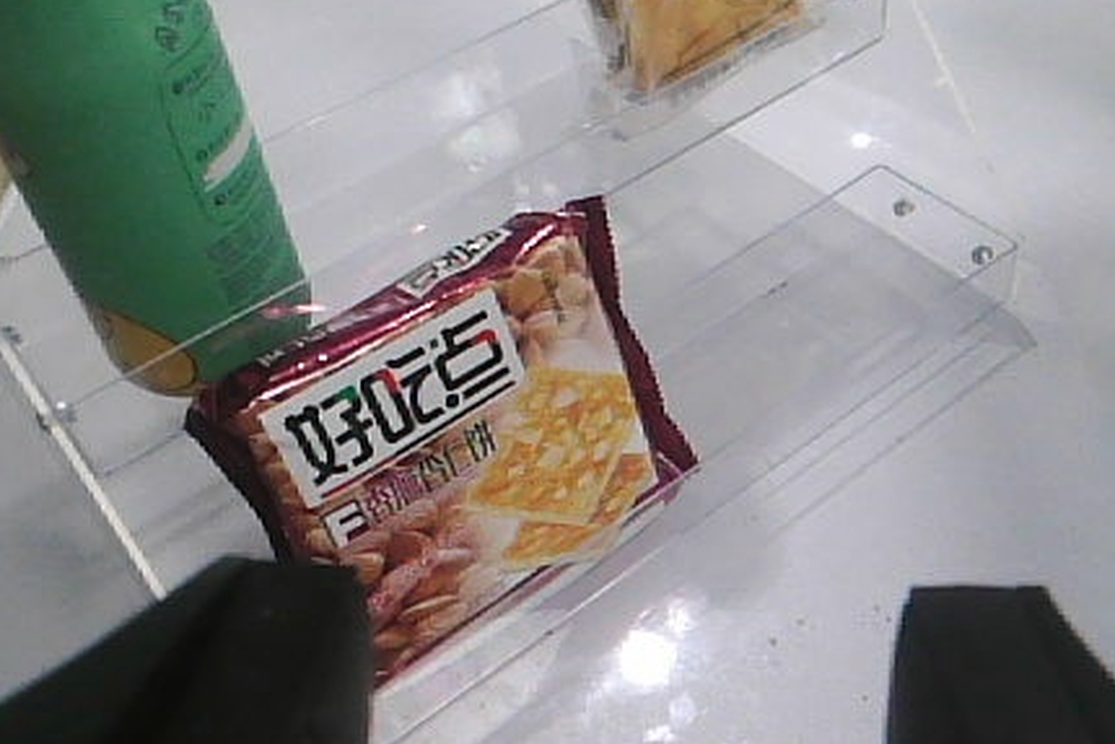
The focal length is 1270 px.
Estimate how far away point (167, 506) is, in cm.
49.9
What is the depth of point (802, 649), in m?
0.434
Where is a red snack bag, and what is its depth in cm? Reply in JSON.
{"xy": [455, 441], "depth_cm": 39.5}
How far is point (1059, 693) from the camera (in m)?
0.095
